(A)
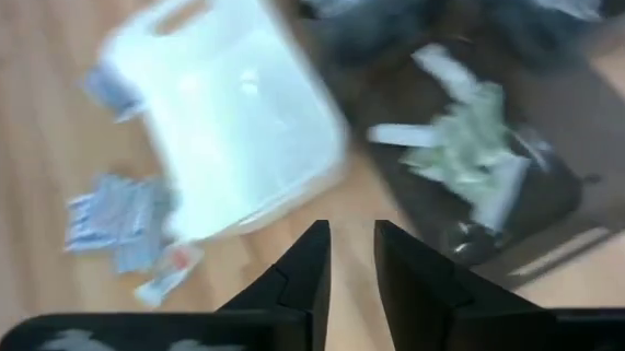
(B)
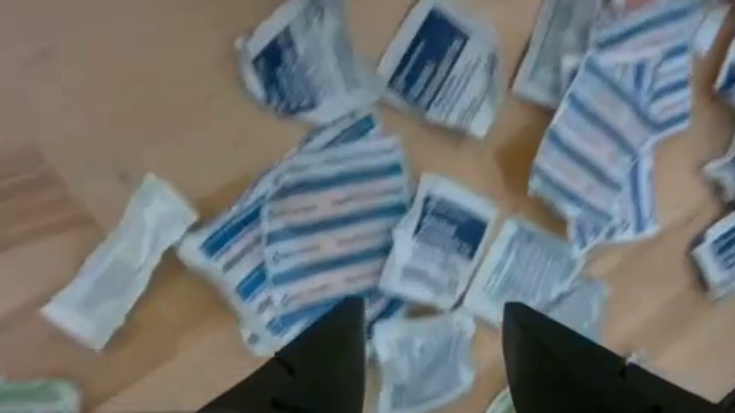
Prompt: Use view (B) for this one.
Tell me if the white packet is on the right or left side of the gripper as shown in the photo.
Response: Left.

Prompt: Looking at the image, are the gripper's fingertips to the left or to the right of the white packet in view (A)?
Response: Right.

